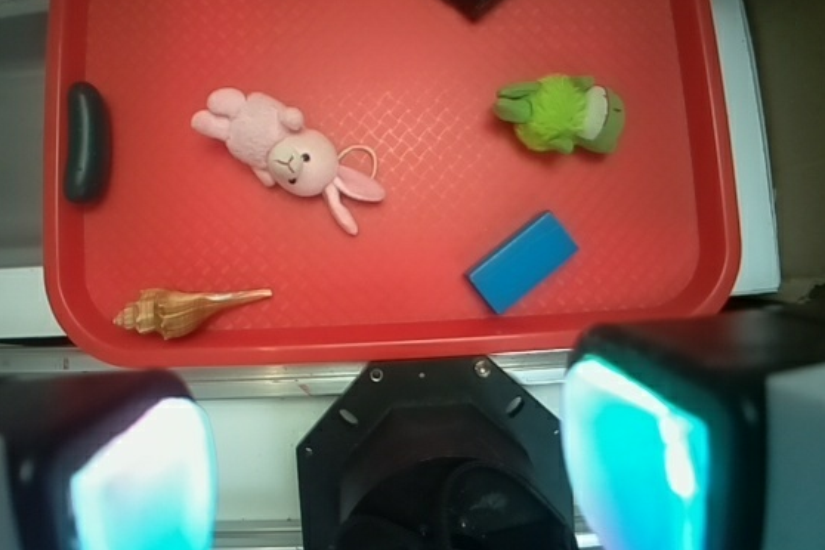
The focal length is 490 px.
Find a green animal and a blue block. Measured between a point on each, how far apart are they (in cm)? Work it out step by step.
Green animal: pixel (562, 113), depth ≈ 26.5 cm
Blue block: pixel (522, 260), depth ≈ 28.4 cm
Gap in the image plane ≈ 8.4 cm
Depth gap = 28.4 − 26.5 = 1.9 cm
Distance = √(gap in the image plane² + depth gap²) = √(8.4² + 1.9²) = 8.6 cm
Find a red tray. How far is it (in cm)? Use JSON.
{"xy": [386, 345], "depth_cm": 28.3}
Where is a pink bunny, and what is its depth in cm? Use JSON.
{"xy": [277, 153], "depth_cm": 26.5}
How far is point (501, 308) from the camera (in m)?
0.283
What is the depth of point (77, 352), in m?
0.301
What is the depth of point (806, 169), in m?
0.279
